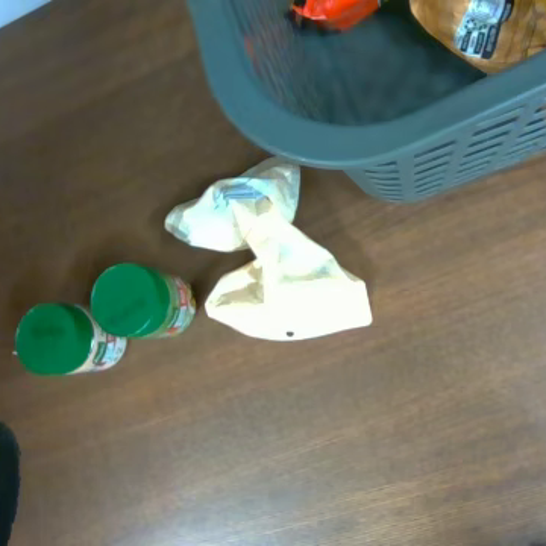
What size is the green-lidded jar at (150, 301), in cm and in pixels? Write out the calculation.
Physical size ~ 9.2 cm
Edge pixels: (91, 301), (193, 301)
Size in pixels = 193 - 91 = 102 px
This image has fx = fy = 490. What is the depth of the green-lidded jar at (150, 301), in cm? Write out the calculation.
Distance from the camera = focal length * physical size / size in pixels = 490 * 9.2 / 102 = 44.2 cm
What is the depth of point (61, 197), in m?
0.563
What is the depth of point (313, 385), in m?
0.474
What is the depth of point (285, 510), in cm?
46.5
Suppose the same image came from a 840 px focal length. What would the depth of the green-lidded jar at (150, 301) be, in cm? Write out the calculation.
Distance from the camera = focal length * physical size / size in pixels = 840 * 9.2 / 102 = 75.8 cm
